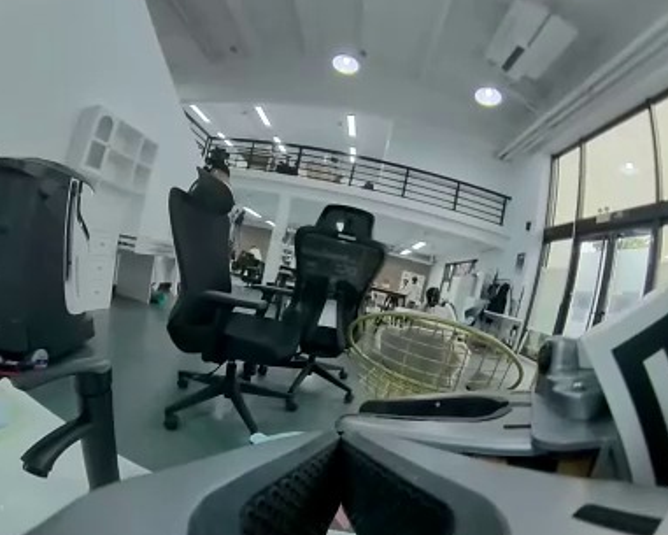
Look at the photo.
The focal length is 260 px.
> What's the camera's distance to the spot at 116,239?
~2059 mm.
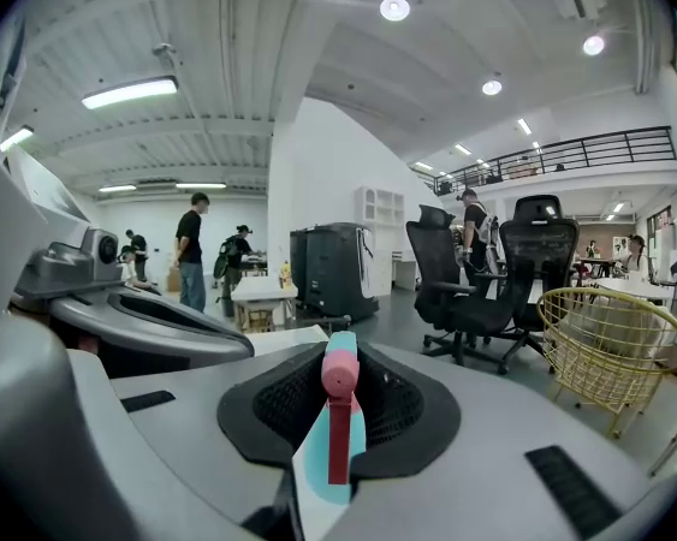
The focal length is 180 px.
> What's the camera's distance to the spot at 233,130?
~1771 mm.
